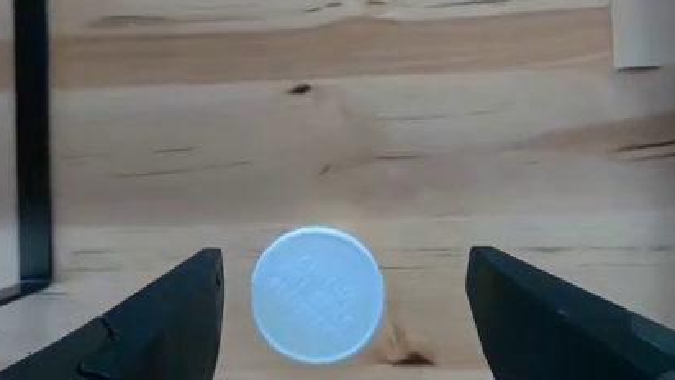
[request] Say the depth of the white cap at x=317, y=284. Roughly is fine.
[reply] 10 centimetres.
